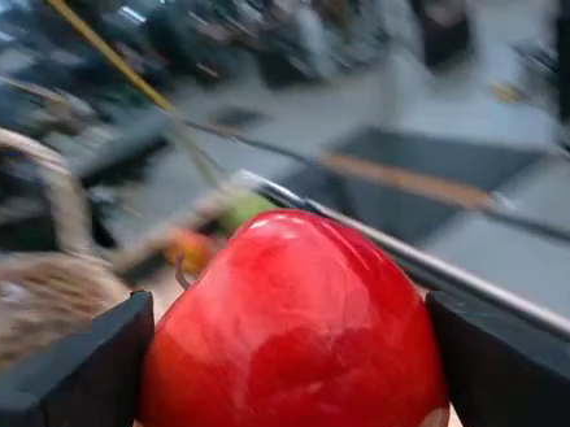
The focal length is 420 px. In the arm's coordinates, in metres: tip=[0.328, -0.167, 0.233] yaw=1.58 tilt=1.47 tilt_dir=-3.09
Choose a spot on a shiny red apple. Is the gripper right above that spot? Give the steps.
Shiny red apple: pixel (291, 339)
Going straight down, the gripper lands at: (296, 307)
Error right in the picture ~ 0.002 m
Error up in the picture ~ -0.027 m
Picture right, in the arm's axes = (cos(yaw), sin(yaw)) = (cos(1.58), sin(1.58)) = (-0.009, 1.000)
Picture up, in the arm's axes = (-sin(yaw), cos(yaw)) = (-1.000, -0.009)
Move = error right * picture right + error up * picture up = 0.002 * (-0.009, 1.000) + (-0.027) * (-1.000, -0.009) = (0.027, 0.002) m
Target = tip + move = (0.328, -0.167) + (0.027, 0.002) = (0.355, -0.165) m
Distance to move = sqrt(0.027**2 + 0.002**2) = 0.027 m
Lined up (within 0.02 m)? 0.027 >= 0.02, so no
